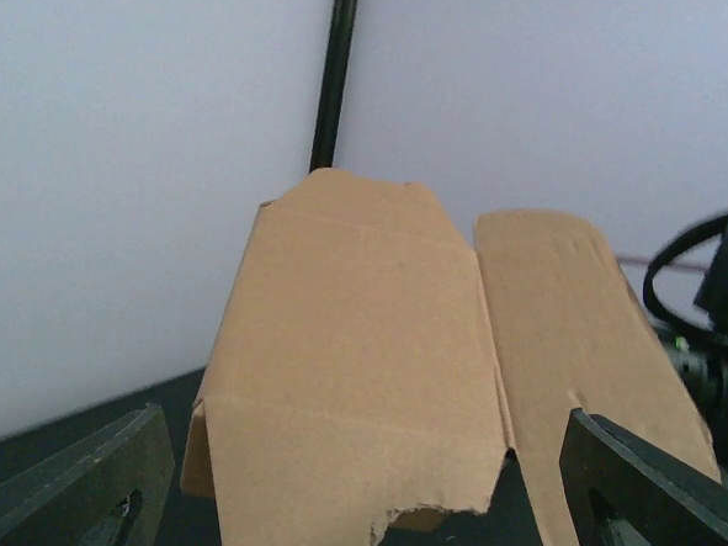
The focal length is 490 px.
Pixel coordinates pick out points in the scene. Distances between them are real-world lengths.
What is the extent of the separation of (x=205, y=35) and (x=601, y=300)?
2.005 ft

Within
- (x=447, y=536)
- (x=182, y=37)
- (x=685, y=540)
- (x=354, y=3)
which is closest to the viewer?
(x=685, y=540)

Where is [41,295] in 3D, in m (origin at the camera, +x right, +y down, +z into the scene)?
(-0.373, 0.026, 0.555)

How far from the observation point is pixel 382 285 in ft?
0.66

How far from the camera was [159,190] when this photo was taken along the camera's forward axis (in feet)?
2.10

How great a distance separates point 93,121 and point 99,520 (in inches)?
22.87

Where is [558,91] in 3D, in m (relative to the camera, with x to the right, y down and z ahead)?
(0.259, -0.241, 0.641)

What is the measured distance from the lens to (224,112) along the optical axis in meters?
0.69

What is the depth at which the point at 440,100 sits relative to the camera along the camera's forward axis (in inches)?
29.21

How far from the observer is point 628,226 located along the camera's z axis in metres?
0.61

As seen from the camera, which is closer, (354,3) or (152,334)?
(152,334)

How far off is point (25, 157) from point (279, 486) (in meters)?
0.52

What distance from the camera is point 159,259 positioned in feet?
2.20

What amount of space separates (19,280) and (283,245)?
478 millimetres

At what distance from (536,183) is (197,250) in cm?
49.9

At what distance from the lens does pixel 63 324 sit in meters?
0.59

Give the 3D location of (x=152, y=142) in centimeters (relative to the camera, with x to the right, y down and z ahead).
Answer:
(-26.9, -16.6, 61.1)

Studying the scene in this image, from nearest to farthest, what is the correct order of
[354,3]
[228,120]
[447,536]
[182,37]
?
[447,536]
[182,37]
[228,120]
[354,3]

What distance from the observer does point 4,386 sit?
0.55 meters

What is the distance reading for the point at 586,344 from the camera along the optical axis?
185mm

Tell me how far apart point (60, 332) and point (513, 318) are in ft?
1.91

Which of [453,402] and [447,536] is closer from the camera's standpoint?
[453,402]

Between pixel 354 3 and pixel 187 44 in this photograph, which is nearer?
pixel 187 44
